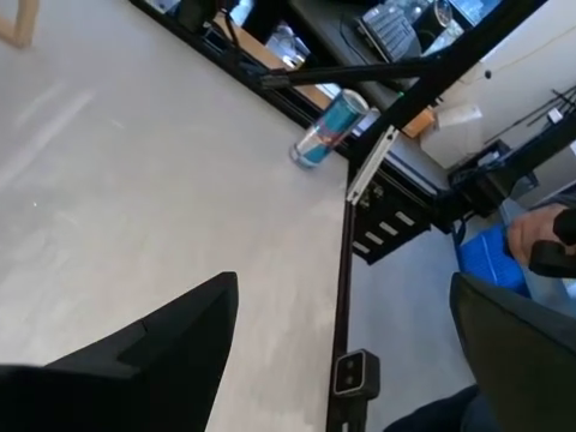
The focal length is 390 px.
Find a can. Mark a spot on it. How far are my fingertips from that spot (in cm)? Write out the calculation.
Where the fingertips would meet: at (343, 287), depth ≈ 11.0 cm
Can: at (345, 113), depth ≈ 56.3 cm
Ahead = object depth − fingertip depth = 56.3 − 11.0 = 45.3 cm
Right of the fingertips ≈ 4.5 cm
Down from the fingertips ≈ -17.4 cm
Total distance = √(ahead² + right² + down²) = √(45.3² + 4.5² + (-17.4)²) = 48.7 cm
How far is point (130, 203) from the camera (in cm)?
40.5
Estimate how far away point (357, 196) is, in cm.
67.7
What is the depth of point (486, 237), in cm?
270.7
